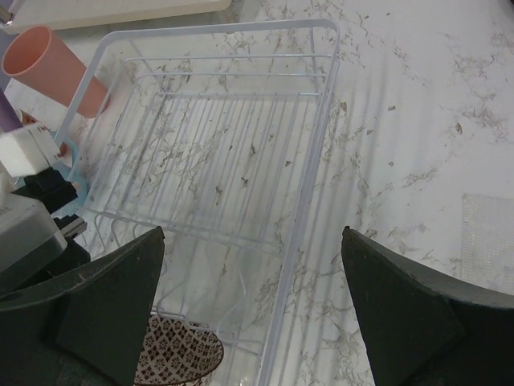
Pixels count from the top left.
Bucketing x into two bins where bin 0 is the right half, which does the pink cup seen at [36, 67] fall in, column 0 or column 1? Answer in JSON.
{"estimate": "column 1"}
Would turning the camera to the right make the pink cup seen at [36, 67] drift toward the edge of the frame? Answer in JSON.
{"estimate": "yes"}
